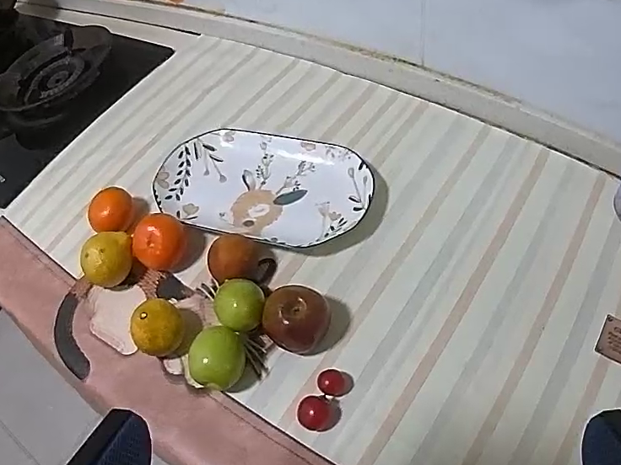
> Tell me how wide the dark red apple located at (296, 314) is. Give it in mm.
64
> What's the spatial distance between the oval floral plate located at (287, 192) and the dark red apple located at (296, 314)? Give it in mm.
197
